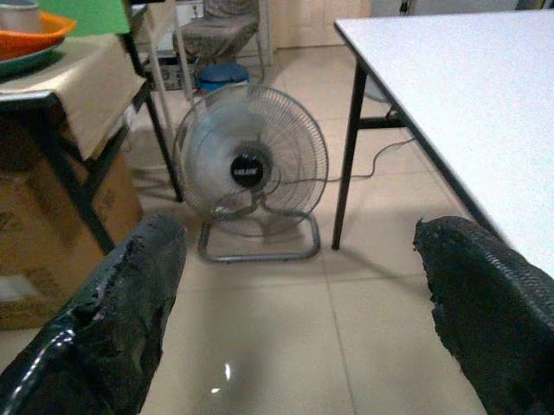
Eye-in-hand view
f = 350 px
floor fan (x, y) ... 251,169
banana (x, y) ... Not in this picture.
